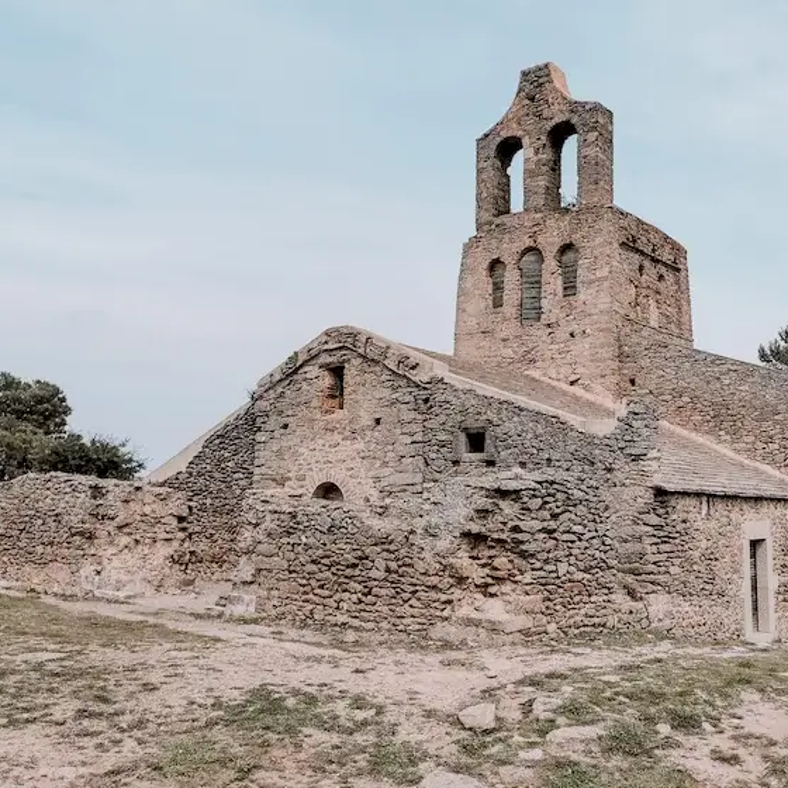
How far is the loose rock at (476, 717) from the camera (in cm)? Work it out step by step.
Edges: (456, 717), (496, 717)
Real size ≈ 31.6 cm
Size in the image = 496 - 456 = 40 px
Focal length ≈ 930 px
Distance = focal length · real size / size in the image = 930 · 31.6 / 40 = 734.7 cm
